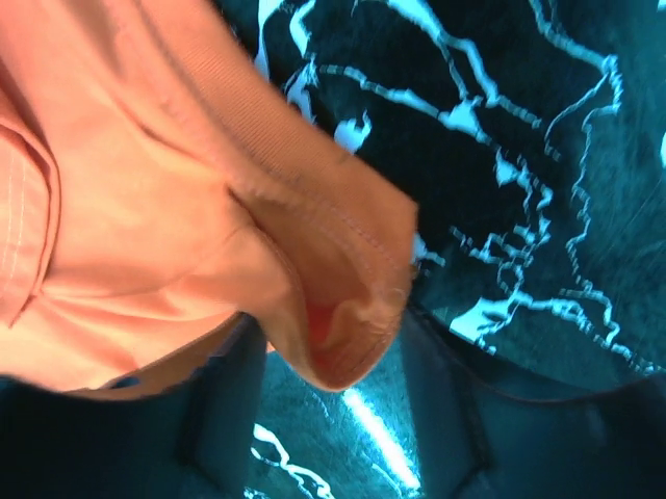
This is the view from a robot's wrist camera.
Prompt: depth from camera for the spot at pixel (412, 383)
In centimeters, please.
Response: 11.4 cm

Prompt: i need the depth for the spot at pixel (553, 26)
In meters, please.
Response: 0.100 m

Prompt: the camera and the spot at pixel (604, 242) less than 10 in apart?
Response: yes

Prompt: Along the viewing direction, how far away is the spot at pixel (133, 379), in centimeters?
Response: 7.7 cm

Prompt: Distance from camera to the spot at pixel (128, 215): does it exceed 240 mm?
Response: no

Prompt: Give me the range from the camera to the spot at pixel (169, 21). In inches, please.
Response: 4.6 in

